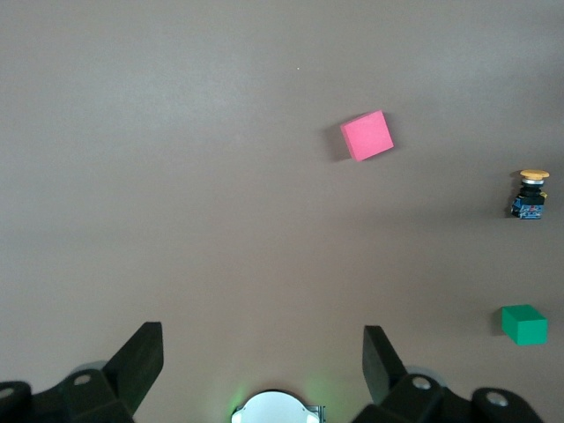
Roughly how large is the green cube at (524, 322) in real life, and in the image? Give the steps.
Actual span ≈ 7.1 cm
Edge pixels: (524, 305), (524, 345)
Apparent span = 345 - 305 = 40 px
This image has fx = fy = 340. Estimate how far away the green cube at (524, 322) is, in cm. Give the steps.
Depth = focal length * actual span / apparent span = 340 * 7.1 / 40 = 60.4 cm
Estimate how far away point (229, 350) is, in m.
0.702
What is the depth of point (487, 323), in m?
0.651
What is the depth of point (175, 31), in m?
0.545
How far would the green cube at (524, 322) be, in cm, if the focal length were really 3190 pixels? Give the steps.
Depth = focal length * actual span / apparent span = 3190 * 7.1 / 40 = 566.2 cm
